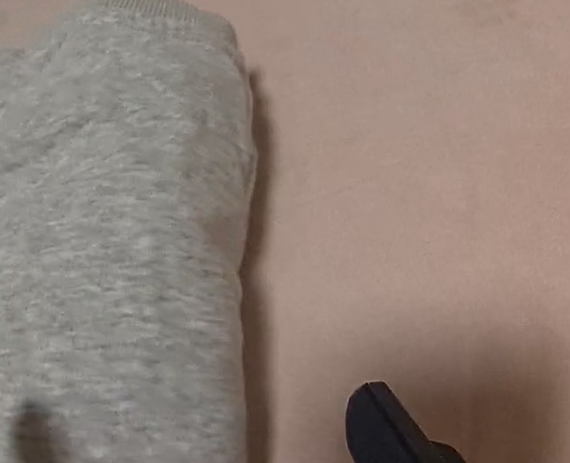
1. How big is the depth gap between the spot at (535,210) and the spot at (500,439) in m? Roughly is fine. Digits only.
0.03
2. distance from camera to the spot at (411,163) in m? Roughly is fine. Digits only.
0.19
3. Please tell me the depth of the spot at (276,118) as seen from the camera. Use m. Roughly is fine. Digits only.
0.22
4. Let me know the depth of the spot at (54,400). Use m. Roughly is fine. Digits only.
0.13
5. Tell me the distance from the camera to the spot at (463,208). Use m. Roughly is fine. Digits only.
0.17
